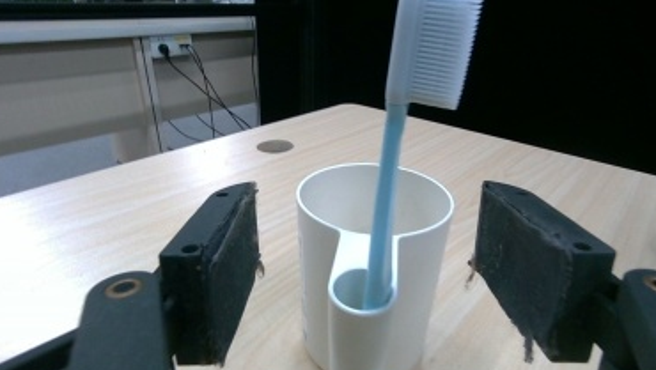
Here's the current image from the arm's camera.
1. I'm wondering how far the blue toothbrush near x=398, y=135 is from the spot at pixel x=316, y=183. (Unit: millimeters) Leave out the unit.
112
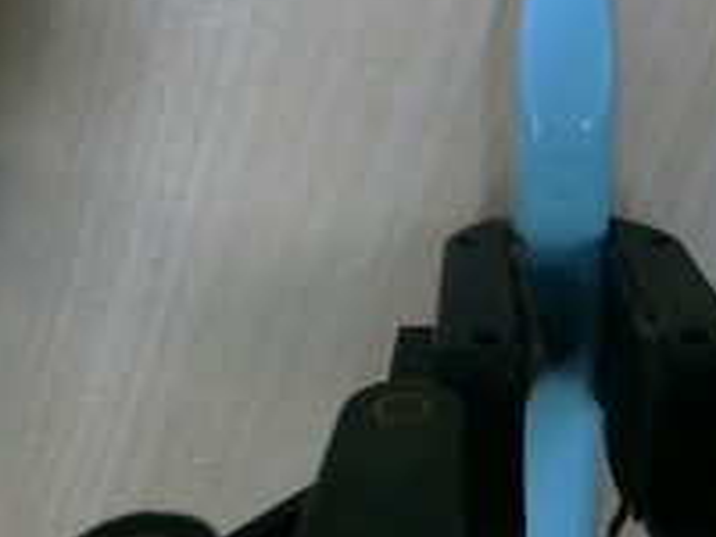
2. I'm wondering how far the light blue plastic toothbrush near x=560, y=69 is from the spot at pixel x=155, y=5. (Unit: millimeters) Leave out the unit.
52
